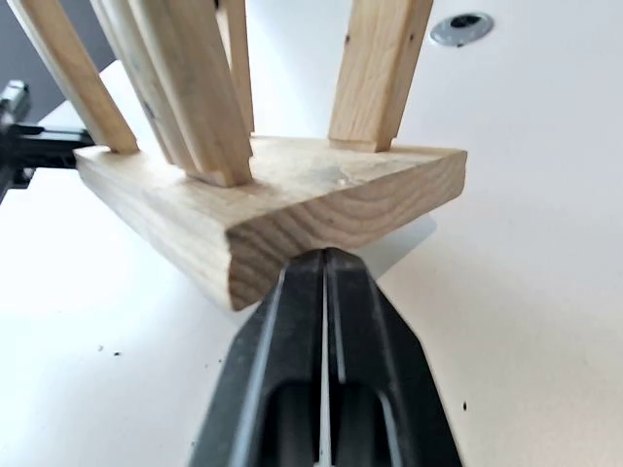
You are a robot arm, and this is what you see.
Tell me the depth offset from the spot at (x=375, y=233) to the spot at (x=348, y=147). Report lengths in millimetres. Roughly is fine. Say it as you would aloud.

Forty-one millimetres.

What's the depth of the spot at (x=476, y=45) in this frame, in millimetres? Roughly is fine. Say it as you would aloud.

Two hundred eighty millimetres.

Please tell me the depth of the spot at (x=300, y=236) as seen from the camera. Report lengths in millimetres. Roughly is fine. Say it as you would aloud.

Ninety-three millimetres.

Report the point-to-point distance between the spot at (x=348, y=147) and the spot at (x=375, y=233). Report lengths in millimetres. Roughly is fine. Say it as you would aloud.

Sixty-five millimetres.

